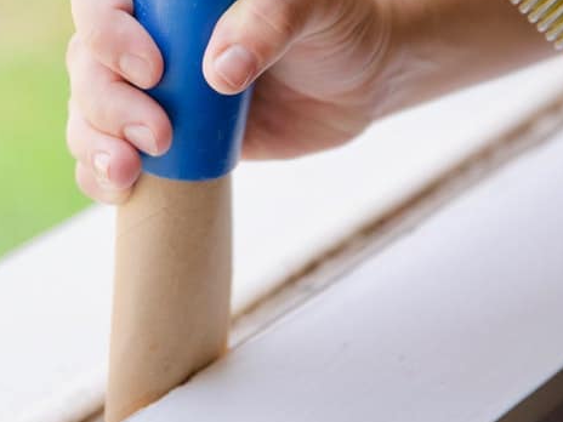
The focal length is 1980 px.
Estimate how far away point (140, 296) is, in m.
0.647
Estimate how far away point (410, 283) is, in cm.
71.2
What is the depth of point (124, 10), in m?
0.623
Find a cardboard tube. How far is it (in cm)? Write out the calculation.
Location: (169, 290)
Endpoints: (142, 406), (191, 183)
Size in the image = √((191 − 142)² + (406 − 183)²) = 228 px
True size ≈ 7.5 cm
Depth = focal length × true size / size in the image = 1980 × 7.5 / 228 = 65.1 cm
